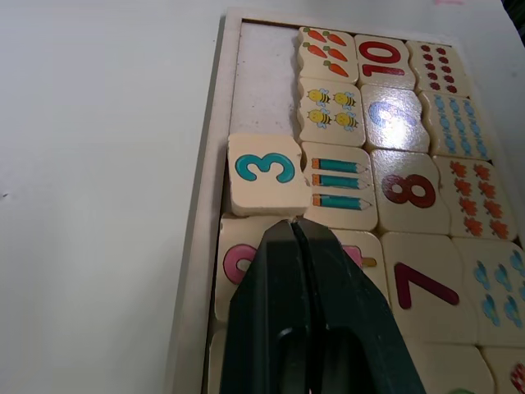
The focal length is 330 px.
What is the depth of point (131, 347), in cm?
9.1
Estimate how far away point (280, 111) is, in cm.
14.0
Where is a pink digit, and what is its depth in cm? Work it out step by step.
Position in the image: (239, 252)
Endpoints: (228, 278), (245, 244)
Size in pixels = √((245 - 228)² + (278 - 244)²) = 38 px
Real size ≈ 1.2 cm
Distance = focal length × real size / size in pixels = 330 × 1.2 / 38 = 10.4 cm
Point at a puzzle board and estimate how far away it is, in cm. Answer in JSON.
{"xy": [259, 98], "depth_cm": 14.2}
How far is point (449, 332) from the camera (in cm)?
10.3
